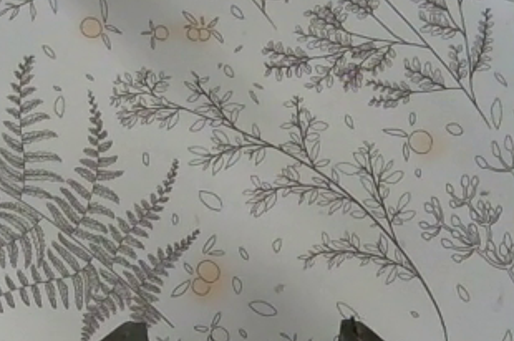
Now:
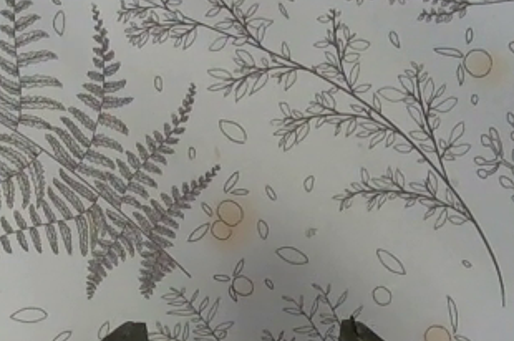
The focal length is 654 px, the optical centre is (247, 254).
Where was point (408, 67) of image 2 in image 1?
[361, 145]
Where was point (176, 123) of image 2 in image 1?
[161, 193]
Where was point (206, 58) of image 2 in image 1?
[187, 137]
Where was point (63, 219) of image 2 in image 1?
[61, 277]
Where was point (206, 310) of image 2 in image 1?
out of view
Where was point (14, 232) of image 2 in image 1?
[17, 289]
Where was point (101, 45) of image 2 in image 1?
[96, 126]
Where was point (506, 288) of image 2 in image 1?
[449, 335]
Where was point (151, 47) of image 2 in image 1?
[140, 127]
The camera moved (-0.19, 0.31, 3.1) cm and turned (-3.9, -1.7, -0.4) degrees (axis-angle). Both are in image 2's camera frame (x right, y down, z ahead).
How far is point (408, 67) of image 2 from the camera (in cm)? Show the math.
In image 1: (361, 145)
Lens distortion: small
Corrected for the turn = (361, 145) rotated by (3.9, 1.7, 0.4) degrees = (384, 99)
Shift in y = 99 − 67 = 32 px
Pixels from centre = 99 − 254 = -155 px
Depth = (focal length × move down − pixels from centre × move ahead) ÷ shift = (654 × 0.31 − (-155) × 3.1) ÷ 32 = (202.74 − (-480.5)) ÷ 32 = 683.24 ÷ 32 = 21.4 cm
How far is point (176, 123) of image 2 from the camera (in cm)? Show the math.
In image 1: (161, 193)
Lens distortion: small
Corrected for the turn = (161, 193) rotated by (3.9, 1.7, 0.4) degrees = (181, 147)
Shift in y = 147 − 123 = 24 px
Pixels from centre = 147 − 254 = -107 px
Depth = (focal length × move down − pixels from centre × move ahead) ÷ shift = (654 × 0.31 − (-107) × 3.1) ÷ 24 = (202.74 − (-331.7)) ÷ 24 = 534.44 ÷ 24 = 22.3 cm
